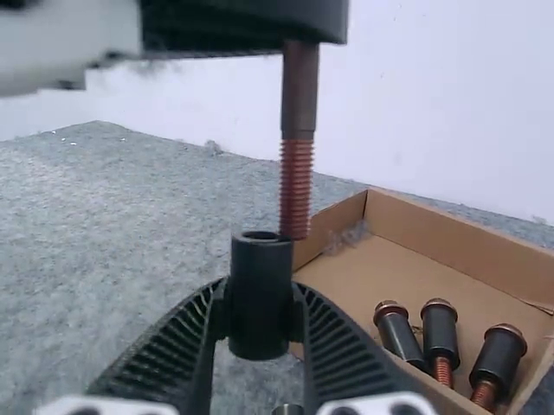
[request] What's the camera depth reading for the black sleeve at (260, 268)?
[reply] 112 millimeters.
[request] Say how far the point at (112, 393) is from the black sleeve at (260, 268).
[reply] 48 millimeters.
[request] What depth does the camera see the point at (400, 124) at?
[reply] 449 millimeters.
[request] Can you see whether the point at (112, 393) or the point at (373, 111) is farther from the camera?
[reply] The point at (373, 111).
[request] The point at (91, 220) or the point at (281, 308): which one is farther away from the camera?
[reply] The point at (91, 220).
